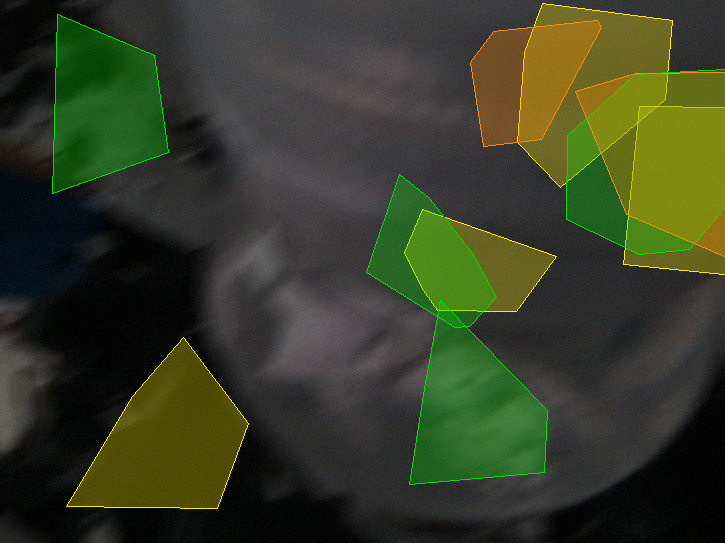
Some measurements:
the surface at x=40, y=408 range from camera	21.6 inches
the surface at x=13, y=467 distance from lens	21.8 inches
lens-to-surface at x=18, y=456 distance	21.8 inches
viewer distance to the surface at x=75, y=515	23.4 inches
